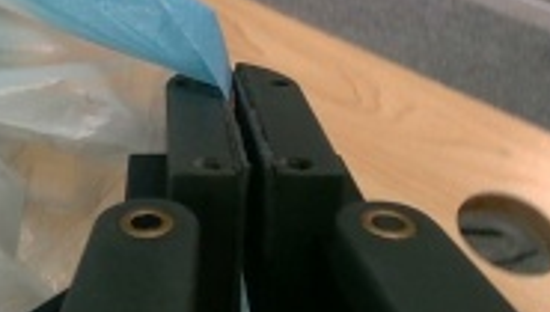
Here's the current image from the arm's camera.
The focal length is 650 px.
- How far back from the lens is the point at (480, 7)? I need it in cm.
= 160.9
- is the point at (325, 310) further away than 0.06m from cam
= Yes
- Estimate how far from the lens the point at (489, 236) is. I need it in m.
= 0.346
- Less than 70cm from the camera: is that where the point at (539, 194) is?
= Yes
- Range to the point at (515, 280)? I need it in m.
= 0.327
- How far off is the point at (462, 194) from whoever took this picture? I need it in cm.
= 35.9
